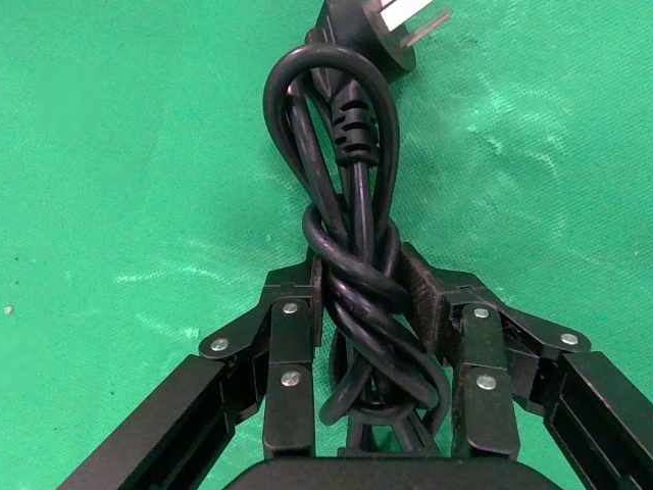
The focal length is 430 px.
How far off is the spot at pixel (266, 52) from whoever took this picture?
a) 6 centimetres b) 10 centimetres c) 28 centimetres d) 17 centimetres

d)

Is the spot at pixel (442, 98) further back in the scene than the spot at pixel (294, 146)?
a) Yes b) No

a)

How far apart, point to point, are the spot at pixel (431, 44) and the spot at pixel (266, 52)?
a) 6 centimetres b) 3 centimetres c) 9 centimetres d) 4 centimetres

a)

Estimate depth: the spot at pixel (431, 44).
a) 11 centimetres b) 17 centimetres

b)

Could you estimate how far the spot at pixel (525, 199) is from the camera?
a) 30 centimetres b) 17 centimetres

b)

